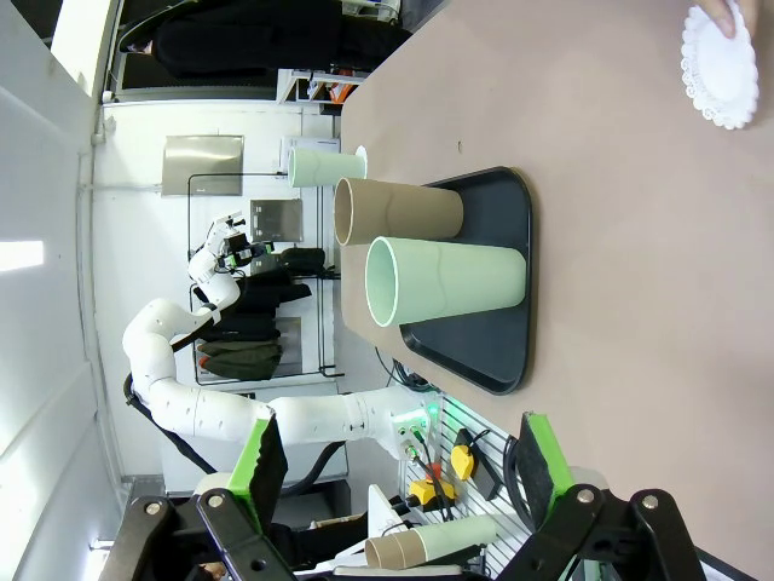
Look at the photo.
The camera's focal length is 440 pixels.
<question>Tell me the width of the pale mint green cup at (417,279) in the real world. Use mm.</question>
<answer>72 mm</answer>
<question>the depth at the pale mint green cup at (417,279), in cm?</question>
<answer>39.2 cm</answer>
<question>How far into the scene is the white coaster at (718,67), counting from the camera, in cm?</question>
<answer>22.0 cm</answer>
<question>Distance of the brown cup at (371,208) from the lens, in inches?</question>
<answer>20.0 in</answer>
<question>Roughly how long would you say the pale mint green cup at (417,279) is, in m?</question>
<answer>0.169 m</answer>
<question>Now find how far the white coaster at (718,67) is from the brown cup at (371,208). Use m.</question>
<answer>0.394 m</answer>
